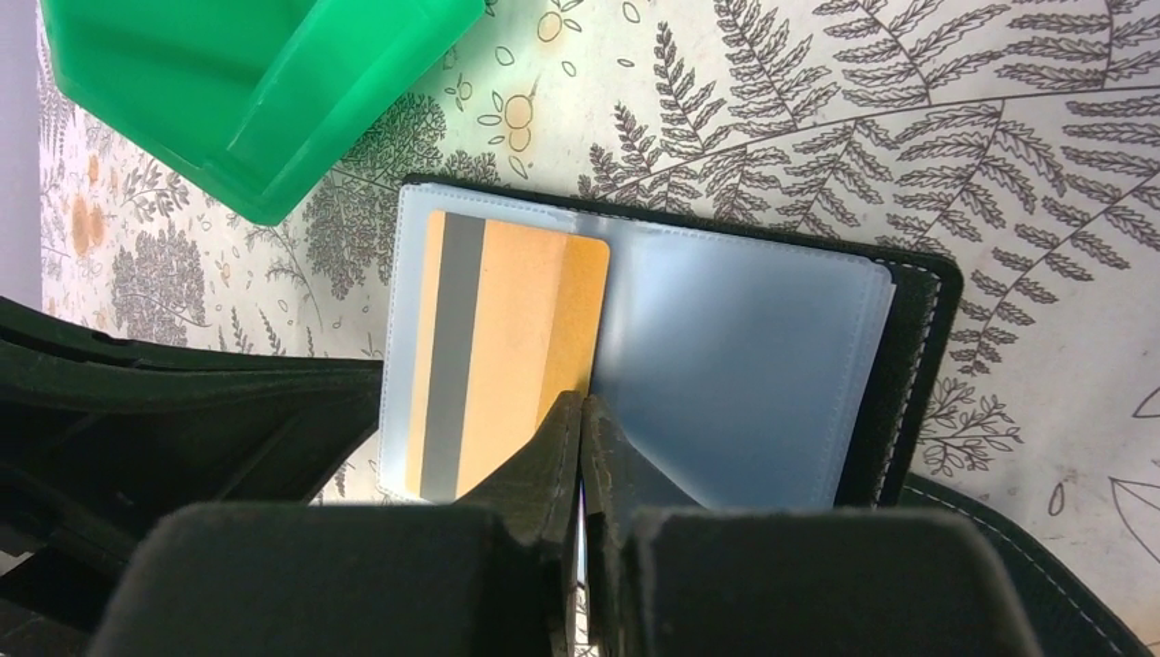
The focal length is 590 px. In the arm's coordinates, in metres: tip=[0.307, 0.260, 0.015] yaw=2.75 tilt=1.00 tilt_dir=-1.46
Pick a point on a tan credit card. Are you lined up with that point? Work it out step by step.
Tan credit card: pixel (513, 277)
Going straight down, the gripper lands at: (607, 402)
Error right in the image ~ -0.018 m
Error up in the image ~ 0.033 m
Image right, in the arm's axes = (cos(yaw), sin(yaw)) = (cos(2.75), sin(2.75)) = (-0.924, 0.382)
Image up, in the arm's axes = (-sin(yaw), cos(yaw)) = (-0.382, -0.924)
Move = error right * image right + error up * image up = -0.018 * (-0.924, 0.382) + 0.033 * (-0.382, -0.924) = (0.004, -0.037) m
New position = tip + move = (0.307, 0.260) + (0.004, -0.037) = (0.311, 0.223) m
Length of the move = sqrt(0.004**2 + (-0.037)**2) = 0.037 m
Lined up (within 0.02 m)? 0.037 >= 0.02, so no
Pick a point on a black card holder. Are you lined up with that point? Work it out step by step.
Black card holder: pixel (928, 277)
Going straight down, the gripper lands at: (607, 402)
Error right in the image ~ 0.074 m
Error up in the image ~ 0.030 m
Image right, in the arm's axes = (cos(yaw), sin(yaw)) = (cos(2.75), sin(2.75)) = (-0.924, 0.382)
Image up, in the arm's axes = (-sin(yaw), cos(yaw)) = (-0.382, -0.924)
Move = error right * image right + error up * image up = 0.074 * (-0.924, 0.382) + 0.030 * (-0.382, -0.924) = (-0.080, 0.001) m
New position = tip + move = (0.307, 0.260) + (-0.080, 0.001) = (0.227, 0.261) m
Length of the move = sqrt((-0.080)**2 + 0.001**2) = 0.080 m
Lined up (within 0.02 m)? 0.080 >= 0.02, so no
